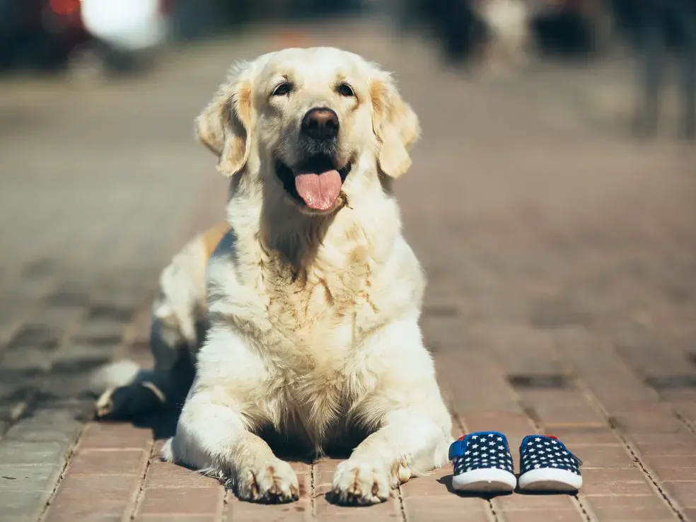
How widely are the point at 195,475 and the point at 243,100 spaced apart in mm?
1485

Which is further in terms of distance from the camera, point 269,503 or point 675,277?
point 675,277

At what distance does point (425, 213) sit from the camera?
33.6 feet

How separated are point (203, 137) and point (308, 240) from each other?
675 mm

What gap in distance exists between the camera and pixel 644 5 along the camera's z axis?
20323 millimetres

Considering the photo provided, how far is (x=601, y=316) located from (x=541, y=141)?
27.2 feet

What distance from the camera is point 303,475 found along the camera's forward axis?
4.09 m

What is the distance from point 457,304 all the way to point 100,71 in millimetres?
18601

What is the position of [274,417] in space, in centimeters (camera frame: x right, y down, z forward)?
(-27, 58, 432)

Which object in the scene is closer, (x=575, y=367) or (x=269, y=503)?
(x=269, y=503)

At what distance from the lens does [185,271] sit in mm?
5016

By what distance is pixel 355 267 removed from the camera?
174 inches

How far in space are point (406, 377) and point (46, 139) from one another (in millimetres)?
12118

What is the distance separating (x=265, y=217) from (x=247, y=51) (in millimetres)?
26436

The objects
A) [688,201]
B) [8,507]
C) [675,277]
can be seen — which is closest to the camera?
[8,507]

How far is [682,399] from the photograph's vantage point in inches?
201

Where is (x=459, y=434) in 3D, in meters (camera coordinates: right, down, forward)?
(0.44, 0.68, 4.64)

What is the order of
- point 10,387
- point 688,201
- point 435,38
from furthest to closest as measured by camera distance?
point 435,38
point 688,201
point 10,387

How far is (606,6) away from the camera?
31496 mm

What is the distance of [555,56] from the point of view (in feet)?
89.7

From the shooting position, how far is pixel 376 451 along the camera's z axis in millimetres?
3881

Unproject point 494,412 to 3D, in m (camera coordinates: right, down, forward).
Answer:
(0.62, 0.64, 4.94)

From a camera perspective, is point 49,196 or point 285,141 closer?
point 285,141
